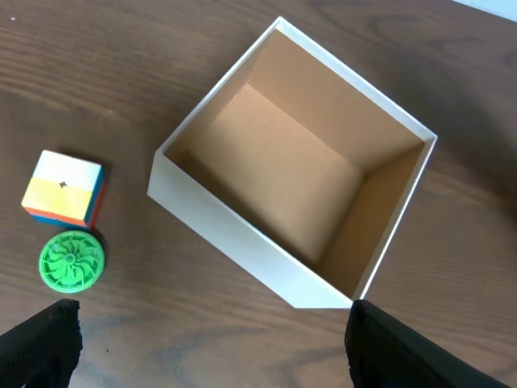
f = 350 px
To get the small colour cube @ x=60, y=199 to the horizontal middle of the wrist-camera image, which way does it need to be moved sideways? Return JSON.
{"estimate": "right"}
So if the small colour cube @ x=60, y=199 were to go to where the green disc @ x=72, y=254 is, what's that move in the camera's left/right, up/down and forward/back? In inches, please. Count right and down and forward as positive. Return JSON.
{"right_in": 0.2, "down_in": 1.8, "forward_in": 0.5}
